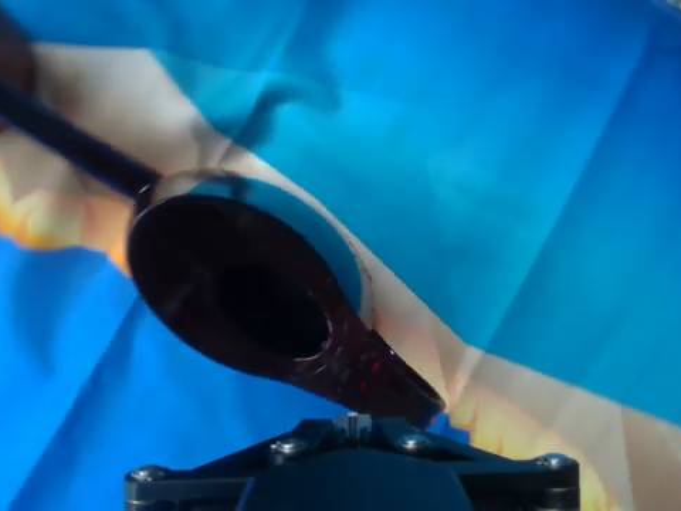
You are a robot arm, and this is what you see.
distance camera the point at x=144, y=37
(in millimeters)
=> approx. 426 millimeters
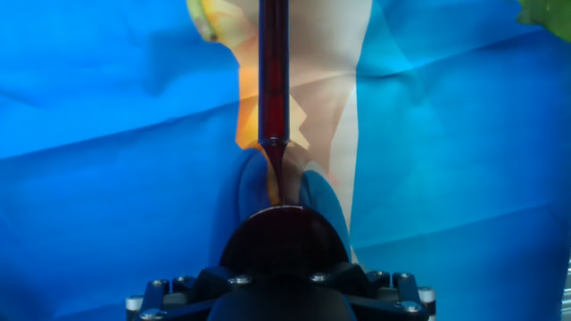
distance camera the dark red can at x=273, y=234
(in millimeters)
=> approx. 158 millimeters
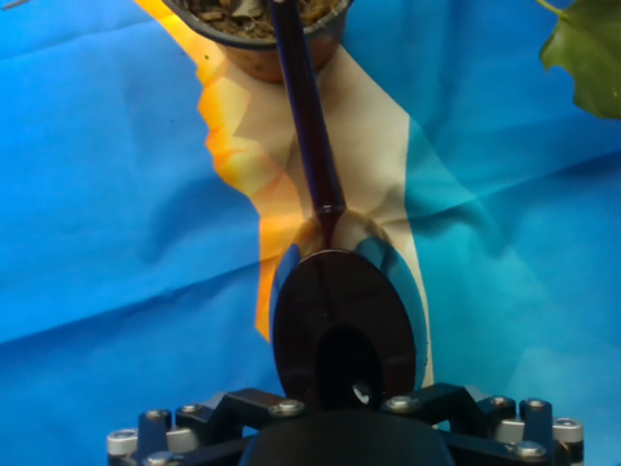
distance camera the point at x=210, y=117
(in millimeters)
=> approx. 465 millimeters
